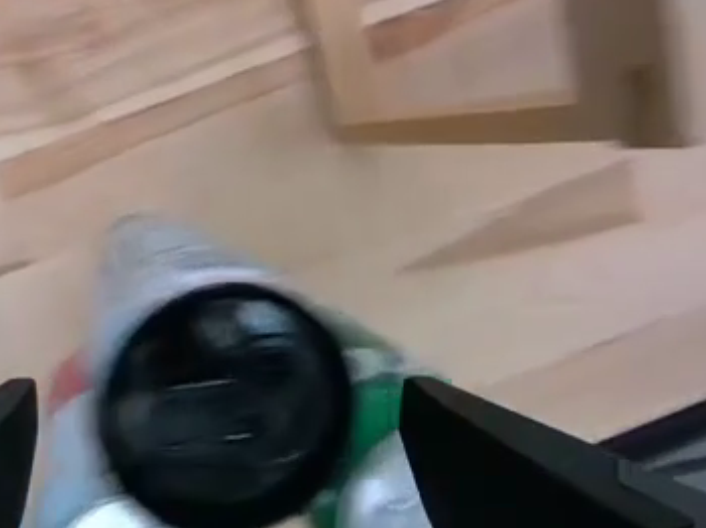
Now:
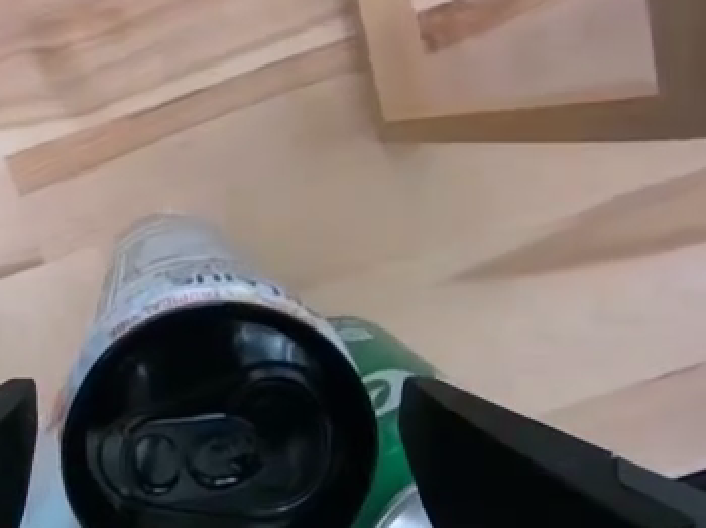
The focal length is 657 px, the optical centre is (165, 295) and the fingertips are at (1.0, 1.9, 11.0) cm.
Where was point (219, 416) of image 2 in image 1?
[228, 381]
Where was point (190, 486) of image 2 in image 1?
[203, 443]
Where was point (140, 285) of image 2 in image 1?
[148, 272]
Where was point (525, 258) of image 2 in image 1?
[470, 246]
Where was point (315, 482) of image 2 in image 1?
[309, 437]
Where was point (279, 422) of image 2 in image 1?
[279, 384]
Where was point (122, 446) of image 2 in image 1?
[142, 410]
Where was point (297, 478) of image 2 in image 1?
[294, 433]
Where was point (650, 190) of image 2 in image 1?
[573, 182]
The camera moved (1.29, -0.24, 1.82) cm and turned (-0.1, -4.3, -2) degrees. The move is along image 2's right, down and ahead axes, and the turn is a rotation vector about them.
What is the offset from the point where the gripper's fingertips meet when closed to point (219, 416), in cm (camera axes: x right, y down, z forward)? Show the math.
Match in image 1: (228, 381)
Lens distortion: small
With the camera's turn undone = (228, 381) rotated by (0.1, 4.3, 2) degrees = (275, 384)
Shift in x = 275 - 219 = 56 px
Pixels from centre = 275 - 165 = 110 px
Depth = (focal length * move right - pixels from centre * move ahead) / shift = (657 * 1.29 - 110 * 1.82) / 56 = (847.53 - 200.2) / 56 = 647.33 / 56 = 11.6 cm
Right of the camera = (x - centre x) * depth / focal length = (219 - 165) * 11.6 / 657 = 1.0 cm
Down from the camera = (y - centre y) * depth / focal length = (416 - 295) * 11.6 / 657 = 2.1 cm
Offset = (right, down, depth) - fingertips = (1.0, 2.1, 11.6) - (1.0, 1.9, 11.0) = (0.0, 0.2, 0.6) cm
If I closed now, would that point be between the fingertips? maybe
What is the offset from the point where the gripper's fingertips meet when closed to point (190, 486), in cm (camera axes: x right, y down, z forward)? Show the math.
Match in image 1: (203, 443)
Lens distortion: small
With the camera's turn undone = (203, 443) rotated by (0.1, 4.3, 2) degrees = (248, 445)
Shift in x = 248 - 190 = 58 px
Pixels from centre = 248 - 165 = 83 px
Depth = (focal length * move right - pixels from centre * move ahead) / shift = (657 * 1.29 - 83 * 1.82) / 58 = (847.53 - 151.06) / 58 = 696.47 / 58 = 12.0 cm
Right of the camera = (x - centre x) * depth / focal length = (190 - 165) * 12.0 / 657 = 0.5 cm
Down from the camera = (y - centre y) * depth / focal length = (486 - 295) * 12.0 / 657 = 3.5 cm
Offset = (right, down, depth) - fingertips = (0.5, 3.5, 12.0) - (1.0, 1.9, 11.0) = (-0.5, 1.6, 1.0) cm
If I closed now, would that point be between the fingertips? no
